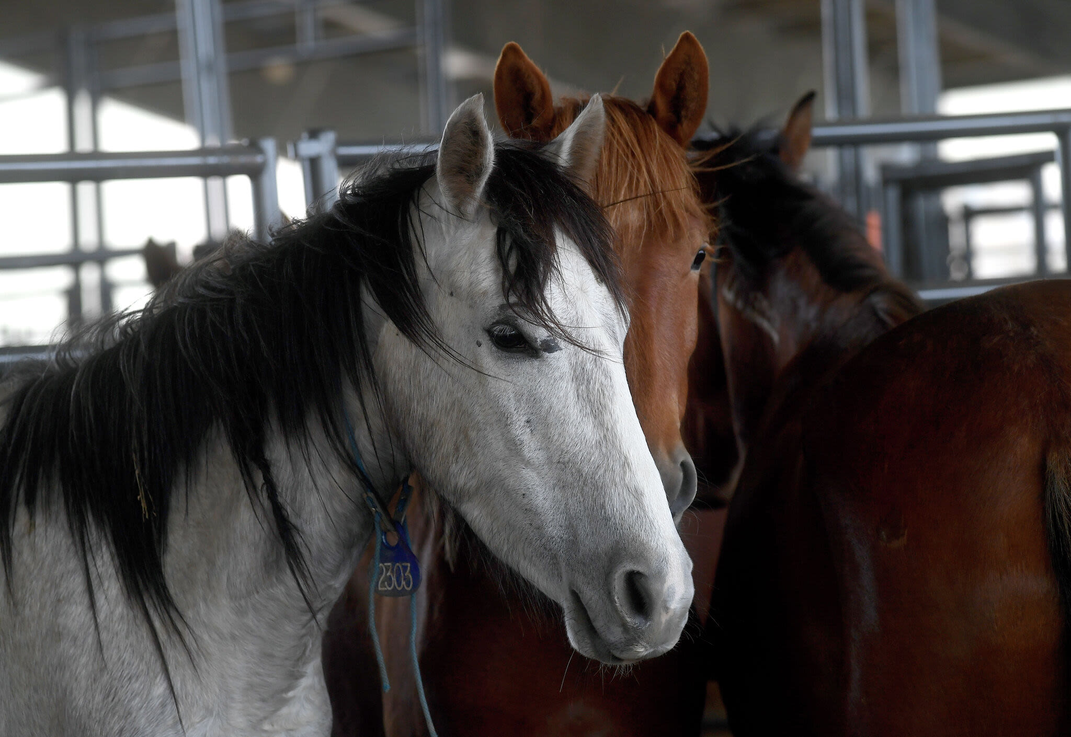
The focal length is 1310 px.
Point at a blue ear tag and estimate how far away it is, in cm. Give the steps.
Position in the image: (396, 566)
Edge pixels: (396, 522), (397, 596)
Apparent size = √((397 − 396)² + (596 − 522)²) = 74 px
Real size ≈ 7.5 cm
Distance from the camera = focal length × real size ÷ apparent size = 1310 × 7.5 ÷ 74 = 132.8 cm
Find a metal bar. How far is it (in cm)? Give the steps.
Position in the image: (265, 58)
Edge pixels: (101, 81), (416, 36)
Apparent size = √((416 − 101)² + (81 − 36)²) = 318 px
Real size ≈ 115.4 cm
Distance from the camera = focal length × real size ÷ apparent size = 1310 × 115.4 ÷ 318 = 475.4 cm
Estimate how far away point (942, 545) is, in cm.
132.7
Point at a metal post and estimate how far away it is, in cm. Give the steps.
Position in the image: (74, 145)
Edge pixels: (74, 29), (74, 322)
Apparent size = 322 − 29 = 293 px
Real size ≈ 107.7 cm
Distance from the camera = focal length × real size ÷ apparent size = 1310 × 107.7 ÷ 293 = 481.5 cm
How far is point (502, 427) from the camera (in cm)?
123.3
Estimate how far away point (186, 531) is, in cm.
129.8
